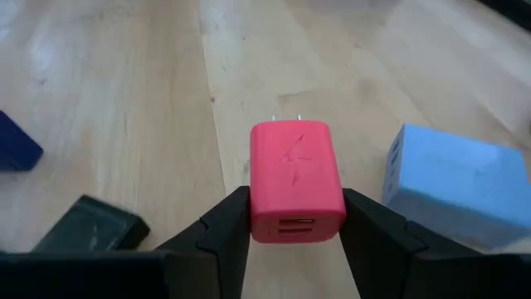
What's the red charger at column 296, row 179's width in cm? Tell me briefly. Around 2.9 centimeters across.
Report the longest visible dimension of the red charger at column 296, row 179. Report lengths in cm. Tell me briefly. 4.5 centimeters or so.
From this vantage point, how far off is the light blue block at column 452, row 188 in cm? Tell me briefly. 11.5 centimeters or so.
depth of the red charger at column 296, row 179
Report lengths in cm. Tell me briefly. Its depth is about 8.6 centimeters.
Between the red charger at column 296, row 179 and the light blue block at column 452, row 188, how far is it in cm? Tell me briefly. 7.6 centimeters
